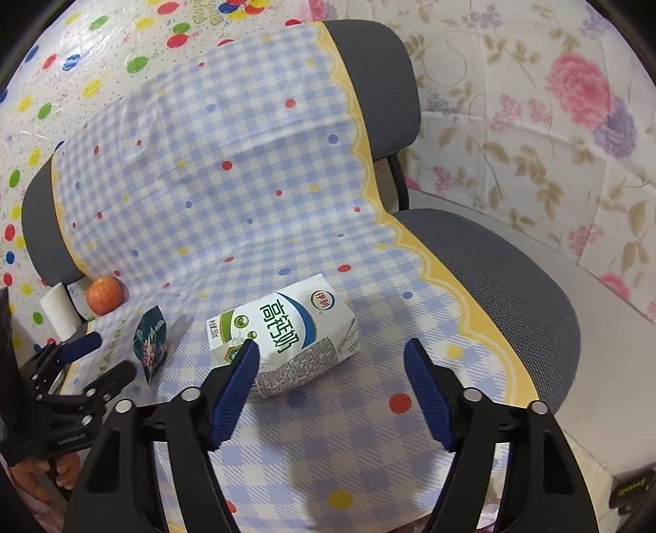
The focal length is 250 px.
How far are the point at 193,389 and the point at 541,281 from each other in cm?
28.8

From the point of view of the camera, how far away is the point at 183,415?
61 mm

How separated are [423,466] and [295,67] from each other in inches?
18.46

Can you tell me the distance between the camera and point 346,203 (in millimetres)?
391

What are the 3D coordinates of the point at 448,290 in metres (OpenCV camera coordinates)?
(0.110, 0.011, 0.218)

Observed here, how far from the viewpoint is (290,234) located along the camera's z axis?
1.270 ft

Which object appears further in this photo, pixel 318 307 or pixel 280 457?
pixel 318 307

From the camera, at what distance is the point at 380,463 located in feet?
0.406

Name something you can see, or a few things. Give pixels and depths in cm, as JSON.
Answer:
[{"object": "checked cloth", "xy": [287, 213], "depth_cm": 38.6}, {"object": "grey office chair", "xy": [513, 279], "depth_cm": 20.3}]

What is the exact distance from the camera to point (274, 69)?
0.887 ft

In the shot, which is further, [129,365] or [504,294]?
[504,294]

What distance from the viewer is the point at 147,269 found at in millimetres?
362

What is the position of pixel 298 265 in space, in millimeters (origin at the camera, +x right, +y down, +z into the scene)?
(-40, -18, 309)

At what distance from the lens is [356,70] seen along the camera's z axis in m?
0.280

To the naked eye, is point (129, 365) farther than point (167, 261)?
No

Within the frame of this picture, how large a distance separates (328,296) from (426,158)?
43.2cm

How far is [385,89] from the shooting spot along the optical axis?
29.7 cm

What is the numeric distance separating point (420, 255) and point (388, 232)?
7.2 cm
